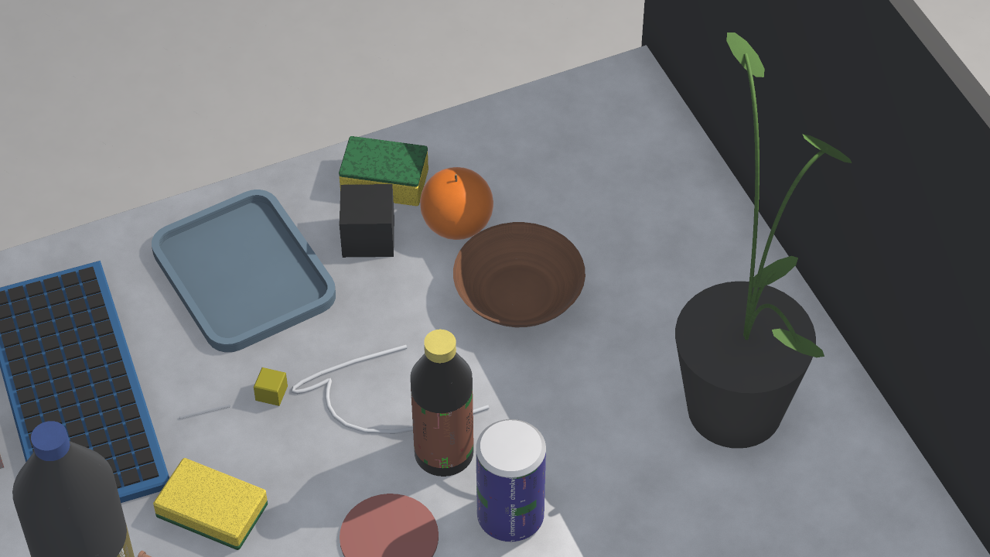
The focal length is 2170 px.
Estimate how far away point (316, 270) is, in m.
2.316
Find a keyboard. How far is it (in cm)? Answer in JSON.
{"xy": [78, 374], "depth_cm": 222.3}
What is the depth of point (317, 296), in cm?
230.3
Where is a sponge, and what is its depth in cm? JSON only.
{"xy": [386, 167], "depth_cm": 236.9}
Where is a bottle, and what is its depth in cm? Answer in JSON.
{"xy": [442, 407], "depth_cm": 207.1}
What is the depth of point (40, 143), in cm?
338.1
